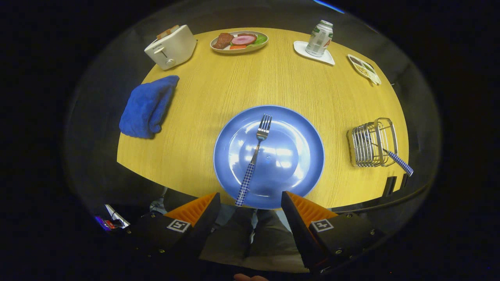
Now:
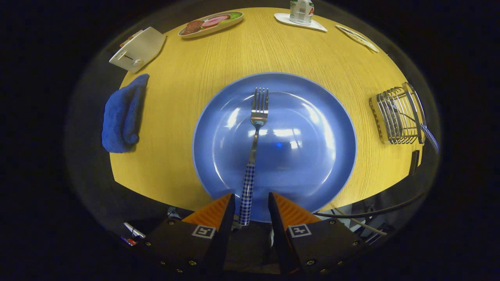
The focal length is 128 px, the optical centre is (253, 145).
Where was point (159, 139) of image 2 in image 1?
[181, 135]
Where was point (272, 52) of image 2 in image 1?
[282, 86]
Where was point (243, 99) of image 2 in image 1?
[253, 120]
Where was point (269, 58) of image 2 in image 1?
[279, 92]
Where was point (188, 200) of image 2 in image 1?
[194, 188]
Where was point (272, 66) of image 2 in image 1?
[279, 99]
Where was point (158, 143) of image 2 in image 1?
[179, 138]
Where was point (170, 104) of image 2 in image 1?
[196, 110]
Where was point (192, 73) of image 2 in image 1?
[219, 90]
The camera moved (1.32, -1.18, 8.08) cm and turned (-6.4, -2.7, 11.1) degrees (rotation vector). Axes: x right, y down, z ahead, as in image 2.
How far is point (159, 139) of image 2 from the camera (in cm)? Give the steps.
Match in image 1: (181, 135)
Lens distortion: too large to triangulate
Depth ≈ 19.4 cm
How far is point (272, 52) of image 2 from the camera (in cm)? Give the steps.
Match in image 1: (282, 86)
Lens distortion: too large to triangulate
Depth ≈ 16.7 cm
